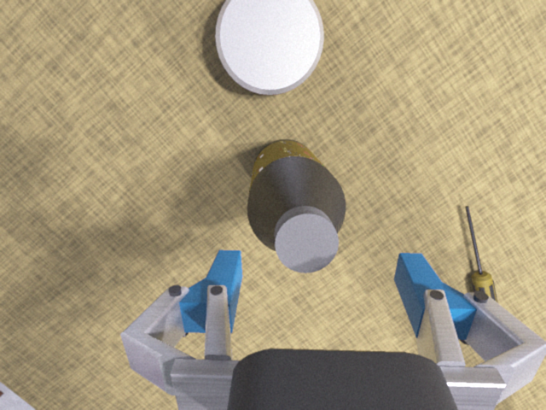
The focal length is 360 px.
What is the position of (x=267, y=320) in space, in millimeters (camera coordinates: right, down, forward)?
(-6, 125, 388)

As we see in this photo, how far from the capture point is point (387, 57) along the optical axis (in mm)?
316

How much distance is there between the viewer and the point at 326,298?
15.04 inches

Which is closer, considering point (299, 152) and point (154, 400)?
point (299, 152)

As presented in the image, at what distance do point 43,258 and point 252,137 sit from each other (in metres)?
0.24

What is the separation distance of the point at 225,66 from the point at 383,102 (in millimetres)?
146

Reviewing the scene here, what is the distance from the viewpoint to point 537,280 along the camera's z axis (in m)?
0.38

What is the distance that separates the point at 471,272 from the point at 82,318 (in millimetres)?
415

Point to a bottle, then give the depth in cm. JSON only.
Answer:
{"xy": [289, 190], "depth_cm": 19.4}

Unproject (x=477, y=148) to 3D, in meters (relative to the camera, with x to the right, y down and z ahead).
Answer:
(0.194, -0.054, 0.341)

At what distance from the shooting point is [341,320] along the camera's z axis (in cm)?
39.0

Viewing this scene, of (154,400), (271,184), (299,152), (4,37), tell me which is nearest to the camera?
(271,184)

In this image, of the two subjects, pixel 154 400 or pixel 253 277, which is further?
pixel 154 400

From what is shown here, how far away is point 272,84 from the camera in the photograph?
28.7cm

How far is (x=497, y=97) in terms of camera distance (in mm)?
328

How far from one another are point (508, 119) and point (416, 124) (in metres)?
0.09

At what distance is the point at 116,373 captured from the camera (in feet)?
1.32

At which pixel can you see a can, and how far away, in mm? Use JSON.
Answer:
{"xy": [270, 43], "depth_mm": 279}

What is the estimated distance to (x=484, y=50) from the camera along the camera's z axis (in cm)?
31.7
